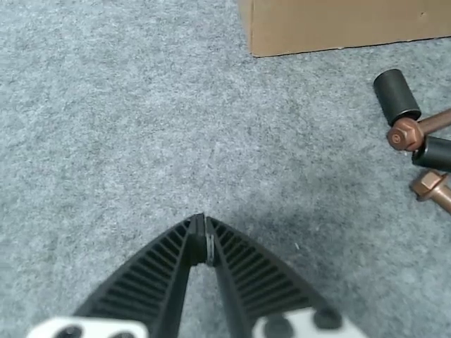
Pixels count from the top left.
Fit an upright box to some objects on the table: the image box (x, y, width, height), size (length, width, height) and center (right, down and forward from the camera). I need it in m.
- black cylinder: [373, 69, 48, 57]; [0.036, 0.017, 0.017]; [0.107, -0.043, 0.205] m

